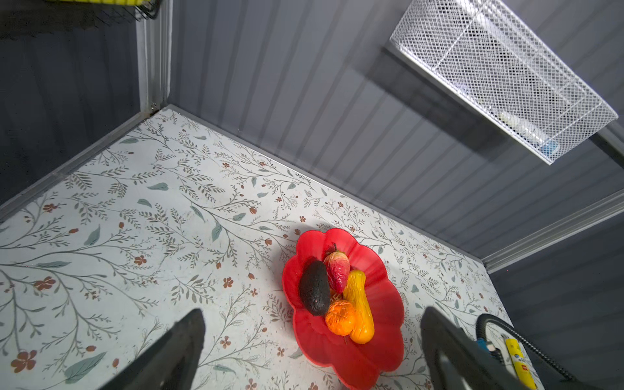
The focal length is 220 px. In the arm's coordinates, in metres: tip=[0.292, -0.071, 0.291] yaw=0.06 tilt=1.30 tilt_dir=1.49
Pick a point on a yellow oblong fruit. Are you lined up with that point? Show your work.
Yellow oblong fruit: at (362, 332)
Where the gripper would land, going straight down: below the image
Offset right in the image ~ 0.219 m
Offset up in the image ~ 0.083 m
Image right, in the arm's axes = (cos(yaw), sin(yaw)) = (cos(0.06), sin(0.06)) = (0.998, 0.060)
Image up, in the arm's axes = (-sin(yaw), cos(yaw)) = (-0.060, 0.998)
Move = offset right * image right + offset up * image up = 0.219 * (0.998, 0.060) + 0.083 * (-0.060, 0.998) = (0.214, 0.096) m
Goal = tip + move = (0.292, -0.071) + (0.214, 0.096) = (0.506, 0.025) m
Length of the move = sqrt(0.214**2 + 0.096**2) = 0.235 m
Lined up (within 0.02 m)? 0.235 >= 0.02, so no
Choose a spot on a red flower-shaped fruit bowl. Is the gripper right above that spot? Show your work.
Red flower-shaped fruit bowl: at (358, 362)
Where the gripper would land, going straight down: below the image
Offset right in the image ~ 0.211 m
Offset up in the image ~ 0.044 m
Image right, in the arm's axes = (cos(yaw), sin(yaw)) = (cos(0.06), sin(0.06)) = (0.998, 0.060)
Image up, in the arm's axes = (-sin(yaw), cos(yaw)) = (-0.060, 0.998)
Move = offset right * image right + offset up * image up = 0.211 * (0.998, 0.060) + 0.044 * (-0.060, 0.998) = (0.208, 0.057) m
Goal = tip + move = (0.292, -0.071) + (0.208, 0.057) = (0.500, -0.014) m
Length of the move = sqrt(0.208**2 + 0.057**2) = 0.216 m
Lined up (within 0.02 m)? 0.216 >= 0.02, so no
